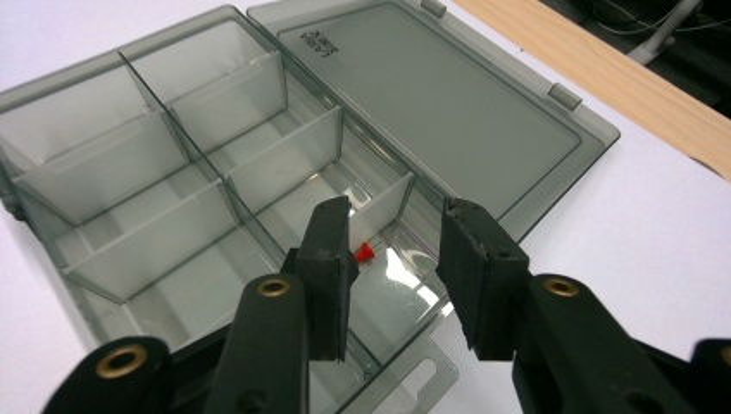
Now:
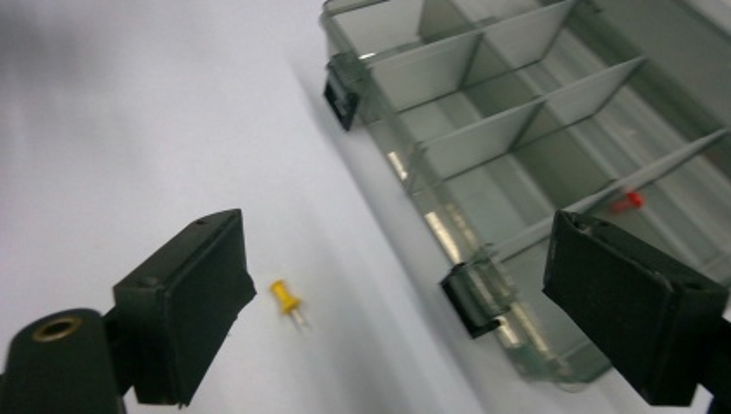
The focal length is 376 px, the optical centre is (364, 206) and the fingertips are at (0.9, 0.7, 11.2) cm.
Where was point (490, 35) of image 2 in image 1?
[181, 109]
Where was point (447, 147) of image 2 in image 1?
[121, 255]
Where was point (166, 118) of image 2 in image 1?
out of view
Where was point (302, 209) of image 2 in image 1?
out of view
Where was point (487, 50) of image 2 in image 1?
[184, 125]
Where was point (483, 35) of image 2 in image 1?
[171, 111]
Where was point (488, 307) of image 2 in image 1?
out of view
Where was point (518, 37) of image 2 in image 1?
[229, 99]
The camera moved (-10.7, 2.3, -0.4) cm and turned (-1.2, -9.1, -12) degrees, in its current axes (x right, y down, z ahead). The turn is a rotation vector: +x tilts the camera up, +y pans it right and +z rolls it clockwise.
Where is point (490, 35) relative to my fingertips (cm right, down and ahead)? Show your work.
In image 1: (181, 109)
Lens distortion: small
Corrected for the turn = (181, 109) rotated by (1.2, 9.1, 12) degrees = (272, 78)
Disparity in x = 272 − 490 = -218 px
Pixels from centre = 272 − 364 = -92 px
Depth = (focal length × move right − pixels from centre × move ahead) / disparity = (376 × (-10.7) − (-92) × (-0.4)) / (-218) = (-4023.2 − 36.8) / (-218) = -4060 / (-218) = 18.6 cm
Right of the camera = (x − centre x) × depth / focal length = (490 − 364) × 18.6 / 376 = 6.2 cm
Down from the camera = (y − centre y) × depth / focal length = (35 − 206) × 18.6 / 376 = -8.5 cm
From the fingertips = (right, down, depth) − fingertips = (6.2, -8.5, 18.6) − (0.9, 0.7, 11.2) = (5.3, -9.2, 7.4) cm
Would closing now pinch that exact spot? no
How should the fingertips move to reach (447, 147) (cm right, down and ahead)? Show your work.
In image 1: (121, 255)
Lens distortion: small
Corrected for the turn = (121, 255) rotated by (1.2, 9.1, 12) degrees = (195, 202)
Disparity in x = 195 − 447 = -252 px
Pixels from centre = 195 − 364 = -169 px
Depth = (focal length × move right − pixels from centre × move ahead) / disparity = (376 × (-10.7) − (-169) × (-0.4)) / (-252) = (-4023.2 − 67.6) / (-252) = -4090.8 / (-252) = 16.2 cm
Right of the camera = (x − centre x) × depth / focal length = (447 − 364) × 16.2 / 376 = 3.6 cm
Down from the camera = (y − centre y) × depth / focal length = (147 − 206) × 16.2 / 376 = -2.5 cm
From the fingertips = (right, down, depth) − fingertips = (3.6, -2.5, 16.2) − (0.9, 0.7, 11.2) = (2.7, -3.2, 5.0) cm
Would closing now pinch that exact spot? no
